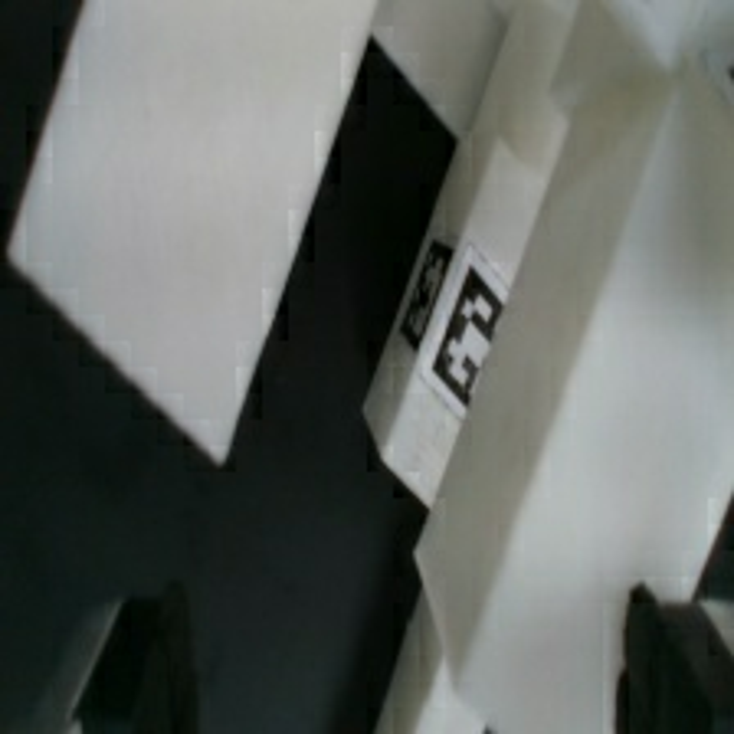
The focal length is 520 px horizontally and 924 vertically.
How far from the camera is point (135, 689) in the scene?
6.9 centimetres

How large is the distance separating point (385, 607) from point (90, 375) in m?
0.111

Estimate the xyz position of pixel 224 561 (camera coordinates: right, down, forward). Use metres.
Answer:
(-0.053, 0.040, 0.184)

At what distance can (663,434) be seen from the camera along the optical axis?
0.094 m

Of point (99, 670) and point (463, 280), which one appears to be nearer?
point (99, 670)

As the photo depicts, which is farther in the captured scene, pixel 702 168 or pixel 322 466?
pixel 322 466

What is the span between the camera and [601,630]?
97mm

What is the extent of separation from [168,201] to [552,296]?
0.256 ft

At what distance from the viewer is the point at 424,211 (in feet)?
0.574

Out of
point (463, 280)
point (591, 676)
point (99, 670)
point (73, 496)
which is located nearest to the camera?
point (99, 670)

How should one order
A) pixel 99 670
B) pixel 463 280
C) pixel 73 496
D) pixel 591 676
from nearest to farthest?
pixel 99 670 < pixel 591 676 < pixel 463 280 < pixel 73 496

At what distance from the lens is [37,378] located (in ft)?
0.555

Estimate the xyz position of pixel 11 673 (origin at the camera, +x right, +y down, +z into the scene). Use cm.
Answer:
(-12.8, 6.2, 18.3)

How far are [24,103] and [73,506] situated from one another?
74mm

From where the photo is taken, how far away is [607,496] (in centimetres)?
9.4

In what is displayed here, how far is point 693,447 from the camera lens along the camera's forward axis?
0.310ft

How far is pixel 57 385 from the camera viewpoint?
170 mm

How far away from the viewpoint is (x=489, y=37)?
168 millimetres

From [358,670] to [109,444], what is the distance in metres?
0.099

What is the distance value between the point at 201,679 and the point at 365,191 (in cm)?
11.6

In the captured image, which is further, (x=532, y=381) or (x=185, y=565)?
(x=185, y=565)

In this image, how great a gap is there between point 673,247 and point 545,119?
6.3 cm

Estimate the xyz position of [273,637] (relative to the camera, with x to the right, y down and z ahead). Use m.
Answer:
(-0.036, 0.057, 0.190)
